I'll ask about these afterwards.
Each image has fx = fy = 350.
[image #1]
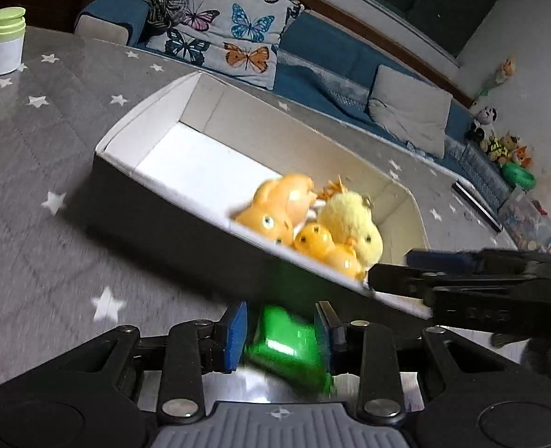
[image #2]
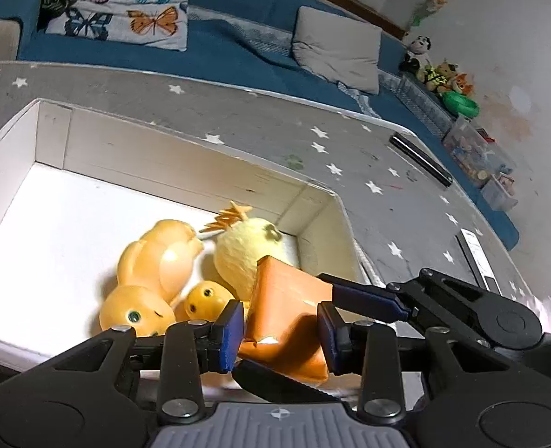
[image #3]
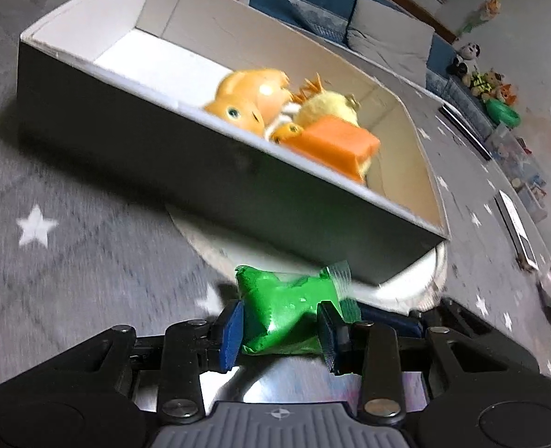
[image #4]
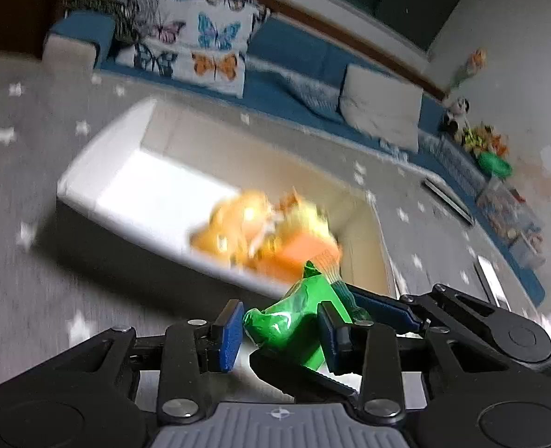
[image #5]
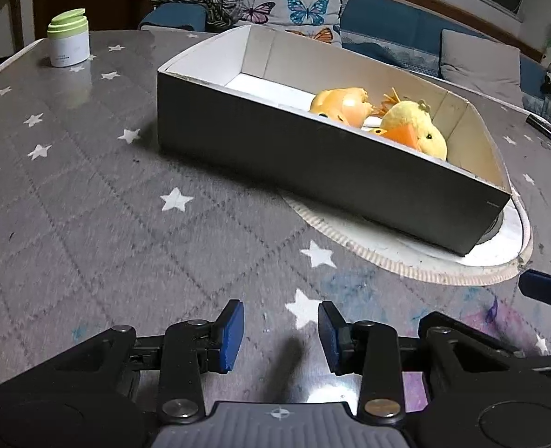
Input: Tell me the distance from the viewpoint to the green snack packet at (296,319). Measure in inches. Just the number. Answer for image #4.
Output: 6
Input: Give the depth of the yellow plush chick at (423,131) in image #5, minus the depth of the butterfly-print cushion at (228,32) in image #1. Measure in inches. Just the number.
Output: -42
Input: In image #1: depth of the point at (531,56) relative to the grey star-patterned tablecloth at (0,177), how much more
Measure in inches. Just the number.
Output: 67
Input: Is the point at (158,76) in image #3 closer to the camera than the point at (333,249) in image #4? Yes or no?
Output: Yes
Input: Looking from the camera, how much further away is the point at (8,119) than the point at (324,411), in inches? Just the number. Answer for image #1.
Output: 8
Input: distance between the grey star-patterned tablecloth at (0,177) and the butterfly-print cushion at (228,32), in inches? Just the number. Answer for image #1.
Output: 55
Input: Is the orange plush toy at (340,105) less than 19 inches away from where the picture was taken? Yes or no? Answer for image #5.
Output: Yes
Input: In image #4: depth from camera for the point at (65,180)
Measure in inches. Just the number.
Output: 8
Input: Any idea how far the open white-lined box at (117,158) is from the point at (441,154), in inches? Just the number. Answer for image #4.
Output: 96
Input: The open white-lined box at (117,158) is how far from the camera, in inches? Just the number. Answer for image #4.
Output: 12
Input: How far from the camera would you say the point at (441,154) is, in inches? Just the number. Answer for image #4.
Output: 90
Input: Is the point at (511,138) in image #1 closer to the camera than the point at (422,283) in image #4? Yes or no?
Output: No
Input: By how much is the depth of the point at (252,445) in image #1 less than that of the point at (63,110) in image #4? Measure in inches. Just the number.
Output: 13
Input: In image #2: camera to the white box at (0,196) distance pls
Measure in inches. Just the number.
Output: 8
